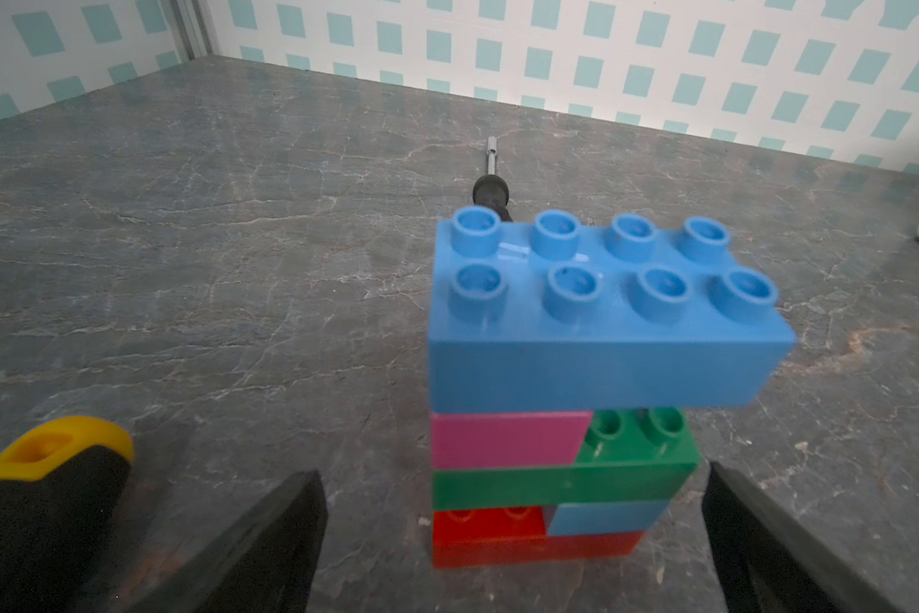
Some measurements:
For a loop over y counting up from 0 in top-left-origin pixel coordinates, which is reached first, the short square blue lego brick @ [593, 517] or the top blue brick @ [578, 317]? the top blue brick
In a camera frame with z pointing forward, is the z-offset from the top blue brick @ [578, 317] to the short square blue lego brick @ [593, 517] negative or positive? positive
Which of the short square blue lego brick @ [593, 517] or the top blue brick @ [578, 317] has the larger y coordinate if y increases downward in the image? the short square blue lego brick
